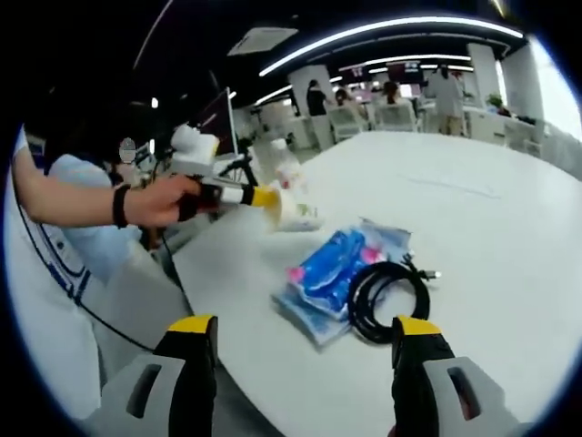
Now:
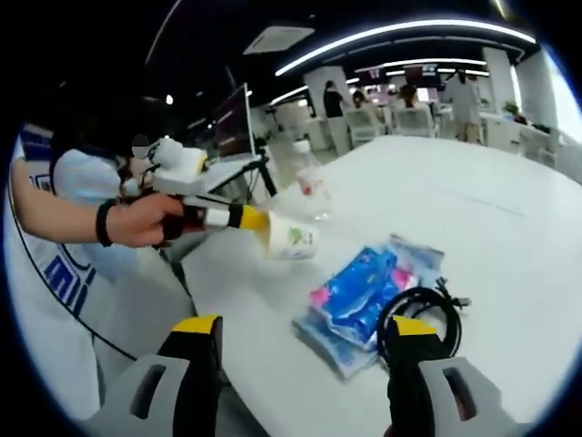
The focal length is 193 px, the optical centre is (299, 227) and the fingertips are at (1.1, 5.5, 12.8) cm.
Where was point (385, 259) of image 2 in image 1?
[353, 240]
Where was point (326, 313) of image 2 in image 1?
[299, 286]
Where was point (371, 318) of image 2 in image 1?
[342, 291]
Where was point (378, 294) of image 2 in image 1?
[348, 270]
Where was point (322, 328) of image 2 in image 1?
[298, 301]
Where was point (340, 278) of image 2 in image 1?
[314, 258]
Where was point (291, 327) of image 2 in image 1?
[271, 301]
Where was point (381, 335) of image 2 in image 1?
[352, 307]
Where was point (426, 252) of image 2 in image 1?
[395, 233]
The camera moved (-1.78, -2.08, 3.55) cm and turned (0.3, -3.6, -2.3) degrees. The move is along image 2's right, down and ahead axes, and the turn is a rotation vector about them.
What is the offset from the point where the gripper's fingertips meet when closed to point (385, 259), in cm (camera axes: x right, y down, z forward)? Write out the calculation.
Same point in image 1: (353, 240)
Lens distortion: too large to triangulate
Estimated depth ≈ 23.3 cm
Right of the camera ≈ 11.2 cm
Down from the camera ≈ 4.2 cm
Offset = (right, down, depth) − fingertips = (11.2, 4.2, 23.3) − (1.1, 5.5, 12.8) = (10.1, -1.3, 10.5) cm
Would closing now pinch that exact spot? no
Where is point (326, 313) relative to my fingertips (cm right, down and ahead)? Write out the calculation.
Same point in image 1: (299, 286)
Lens distortion: too large to triangulate
Estimated depth ≈ 20.1 cm
Right of the camera ≈ 3.0 cm
Down from the camera ≈ 9.7 cm
Offset = (right, down, depth) − fingertips = (3.0, 9.7, 20.1) − (1.1, 5.5, 12.8) = (1.9, 4.2, 7.3) cm
Would closing now pinch that exact spot? no
